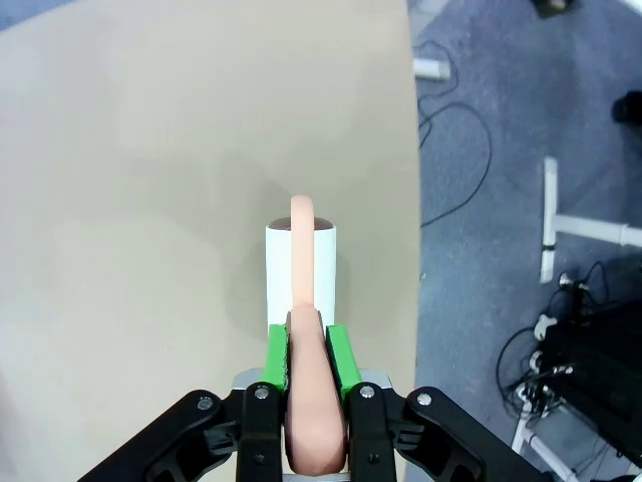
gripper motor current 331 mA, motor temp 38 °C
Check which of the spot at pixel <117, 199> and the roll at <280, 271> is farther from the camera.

It would be the spot at pixel <117, 199>.

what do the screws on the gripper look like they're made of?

They look like they're made of metal.

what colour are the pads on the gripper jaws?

The pads are bright green.

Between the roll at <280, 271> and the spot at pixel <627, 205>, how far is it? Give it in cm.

Estimated: 197 cm.

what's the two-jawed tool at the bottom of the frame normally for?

gripping and holding objects

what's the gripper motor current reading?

The gripper motor current is 331 mA.

